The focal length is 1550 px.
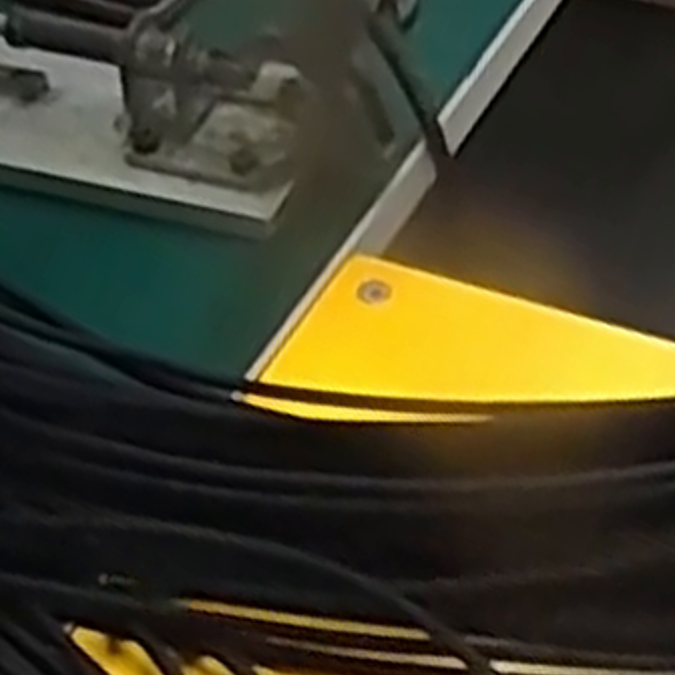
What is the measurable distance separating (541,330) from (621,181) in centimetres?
130.6

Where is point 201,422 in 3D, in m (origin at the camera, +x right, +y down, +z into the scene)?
(-0.036, 0.023, 0.412)

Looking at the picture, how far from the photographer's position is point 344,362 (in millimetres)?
438

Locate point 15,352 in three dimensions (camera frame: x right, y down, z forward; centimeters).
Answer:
(-8.8, 0.4, 42.3)

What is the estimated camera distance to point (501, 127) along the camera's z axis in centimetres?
163.8

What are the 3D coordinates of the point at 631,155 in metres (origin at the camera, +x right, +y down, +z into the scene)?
(0.322, -0.199, 1.708)

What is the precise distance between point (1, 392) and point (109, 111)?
0.477 feet

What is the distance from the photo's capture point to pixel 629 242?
1.730 meters

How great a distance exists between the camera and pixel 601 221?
171.2 centimetres

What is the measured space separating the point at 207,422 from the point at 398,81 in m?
0.153

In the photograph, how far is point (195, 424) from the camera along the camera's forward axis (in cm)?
41.1

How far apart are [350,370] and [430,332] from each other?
27 mm

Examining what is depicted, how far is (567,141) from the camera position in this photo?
5.497 ft

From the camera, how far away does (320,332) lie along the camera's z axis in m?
0.453

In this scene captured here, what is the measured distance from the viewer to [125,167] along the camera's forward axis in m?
0.504

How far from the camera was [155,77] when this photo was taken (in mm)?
497
